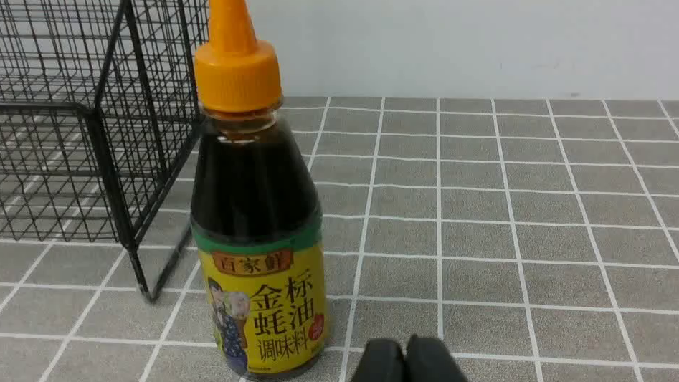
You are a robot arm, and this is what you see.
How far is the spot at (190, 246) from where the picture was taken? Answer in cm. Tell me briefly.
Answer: 41.6 cm.
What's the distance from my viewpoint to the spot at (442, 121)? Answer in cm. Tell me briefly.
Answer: 55.4 cm or so.
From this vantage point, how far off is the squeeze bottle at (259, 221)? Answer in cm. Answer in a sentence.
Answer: It's roughly 26.5 cm from the lens.
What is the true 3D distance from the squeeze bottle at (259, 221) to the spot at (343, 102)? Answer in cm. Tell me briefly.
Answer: About 34.4 cm apart.
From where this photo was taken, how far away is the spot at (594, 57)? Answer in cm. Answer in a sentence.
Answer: That's 55.6 cm.
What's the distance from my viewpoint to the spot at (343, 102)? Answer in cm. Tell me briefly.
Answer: 59.5 cm, roughly.
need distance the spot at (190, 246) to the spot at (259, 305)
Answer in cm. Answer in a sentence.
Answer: I'd say 14.4 cm.
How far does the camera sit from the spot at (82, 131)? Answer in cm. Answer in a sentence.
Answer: It's about 54.7 cm away.
